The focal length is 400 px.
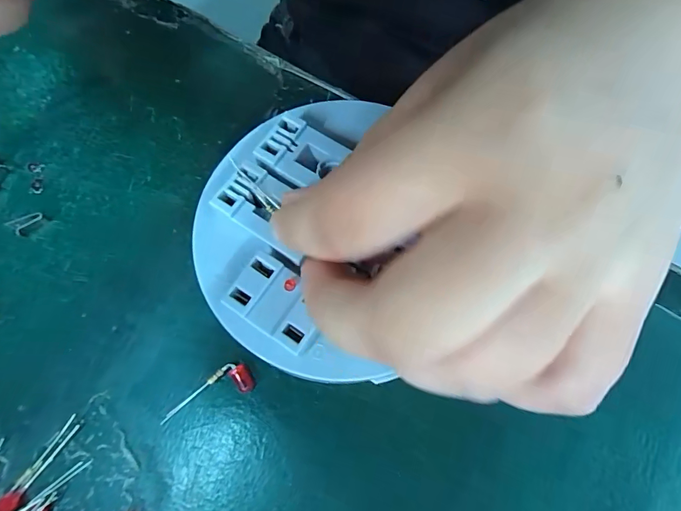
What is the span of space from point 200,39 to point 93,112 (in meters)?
0.06

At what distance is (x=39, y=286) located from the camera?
14.7 centimetres

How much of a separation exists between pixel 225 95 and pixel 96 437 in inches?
5.62

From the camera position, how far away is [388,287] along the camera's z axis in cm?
7.8

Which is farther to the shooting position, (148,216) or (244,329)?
(148,216)

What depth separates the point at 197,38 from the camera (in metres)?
0.18

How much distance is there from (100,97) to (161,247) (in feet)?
0.26

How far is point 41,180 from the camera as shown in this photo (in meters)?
0.16

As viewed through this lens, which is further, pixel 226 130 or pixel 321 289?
pixel 226 130

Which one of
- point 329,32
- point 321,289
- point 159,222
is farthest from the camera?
point 329,32

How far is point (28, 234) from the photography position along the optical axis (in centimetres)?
15.2

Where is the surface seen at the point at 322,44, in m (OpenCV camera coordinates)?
(-0.014, -0.145, 0.274)

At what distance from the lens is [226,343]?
0.14m

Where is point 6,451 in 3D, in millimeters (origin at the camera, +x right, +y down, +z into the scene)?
(-109, 64, 127)

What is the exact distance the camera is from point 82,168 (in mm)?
163

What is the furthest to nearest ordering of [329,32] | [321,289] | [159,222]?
[329,32] → [159,222] → [321,289]

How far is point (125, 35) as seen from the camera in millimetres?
187

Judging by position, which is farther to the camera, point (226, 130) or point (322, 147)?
point (226, 130)

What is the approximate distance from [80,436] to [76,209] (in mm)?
85

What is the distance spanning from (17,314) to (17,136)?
3.12 inches

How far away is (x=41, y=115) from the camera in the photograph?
0.561ft

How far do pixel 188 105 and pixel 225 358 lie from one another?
0.11 m

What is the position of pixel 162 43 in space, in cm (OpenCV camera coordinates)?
(-8.5, -10.1, 18.7)
